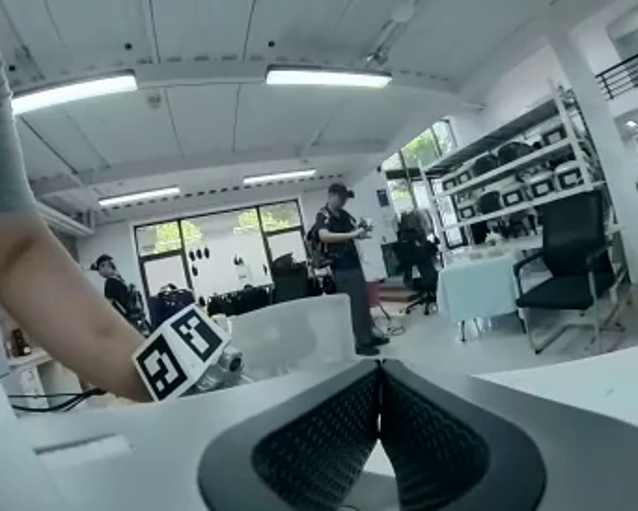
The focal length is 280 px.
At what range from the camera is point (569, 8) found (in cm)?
141.2

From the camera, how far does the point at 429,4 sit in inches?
68.78

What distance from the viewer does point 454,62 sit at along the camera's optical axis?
2633 mm

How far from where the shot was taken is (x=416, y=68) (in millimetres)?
2725

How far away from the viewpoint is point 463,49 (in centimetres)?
238.3

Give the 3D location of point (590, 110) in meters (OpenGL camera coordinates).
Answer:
(2.562, 1.370, -1.703)

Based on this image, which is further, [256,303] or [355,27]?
[256,303]

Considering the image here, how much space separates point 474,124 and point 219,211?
5580 millimetres

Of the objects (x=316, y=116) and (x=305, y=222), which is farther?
(x=305, y=222)

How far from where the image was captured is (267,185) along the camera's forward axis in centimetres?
493.3

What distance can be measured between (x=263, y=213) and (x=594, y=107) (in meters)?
4.848

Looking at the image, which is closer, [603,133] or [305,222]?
[603,133]

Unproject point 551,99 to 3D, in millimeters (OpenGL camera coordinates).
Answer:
(1948, 1329, -1669)

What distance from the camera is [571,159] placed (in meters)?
1.954

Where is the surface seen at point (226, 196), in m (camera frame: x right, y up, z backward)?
(-1.596, 0.974, -4.800)

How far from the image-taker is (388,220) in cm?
514.5

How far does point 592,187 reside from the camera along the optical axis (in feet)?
5.234

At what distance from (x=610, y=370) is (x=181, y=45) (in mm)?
2927

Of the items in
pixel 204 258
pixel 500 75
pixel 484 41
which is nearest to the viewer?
pixel 484 41

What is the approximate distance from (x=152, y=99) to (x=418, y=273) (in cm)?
365.9

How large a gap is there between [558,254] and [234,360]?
2.080m

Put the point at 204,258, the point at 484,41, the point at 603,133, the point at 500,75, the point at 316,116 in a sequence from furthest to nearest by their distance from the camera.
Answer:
the point at 204,258 → the point at 316,116 → the point at 500,75 → the point at 484,41 → the point at 603,133

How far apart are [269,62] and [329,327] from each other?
100.34 inches
